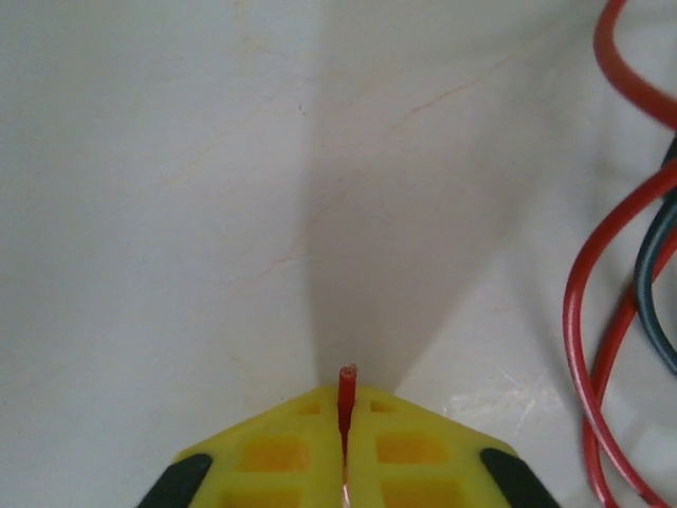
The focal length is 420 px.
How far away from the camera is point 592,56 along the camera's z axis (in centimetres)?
8.9

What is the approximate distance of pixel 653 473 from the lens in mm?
98

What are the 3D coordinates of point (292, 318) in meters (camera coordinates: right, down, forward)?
(-0.010, 0.014, 0.092)

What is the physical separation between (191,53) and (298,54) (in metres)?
0.022

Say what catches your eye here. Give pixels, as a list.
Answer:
- red wire (346, 383)

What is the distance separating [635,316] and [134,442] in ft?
0.385

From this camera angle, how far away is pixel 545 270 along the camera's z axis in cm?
9.3

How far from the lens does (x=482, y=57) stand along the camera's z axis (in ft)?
0.289

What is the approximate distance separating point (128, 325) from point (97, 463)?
0.033m

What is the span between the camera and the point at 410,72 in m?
0.088

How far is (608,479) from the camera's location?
9.8cm

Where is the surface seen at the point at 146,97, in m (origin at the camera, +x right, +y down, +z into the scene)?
(-0.041, -0.033, 0.087)

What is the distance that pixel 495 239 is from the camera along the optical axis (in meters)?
0.092

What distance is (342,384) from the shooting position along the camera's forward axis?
0.086 meters

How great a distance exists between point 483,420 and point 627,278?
1.80 inches
